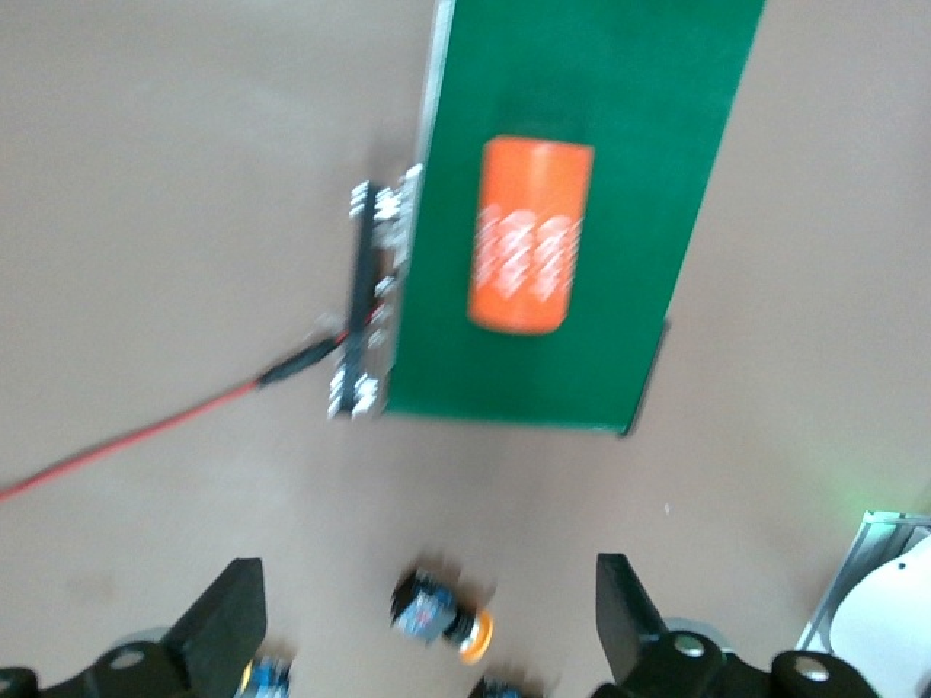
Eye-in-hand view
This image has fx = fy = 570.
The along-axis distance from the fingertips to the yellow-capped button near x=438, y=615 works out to 10 in.
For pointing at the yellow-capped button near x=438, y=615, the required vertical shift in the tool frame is down.
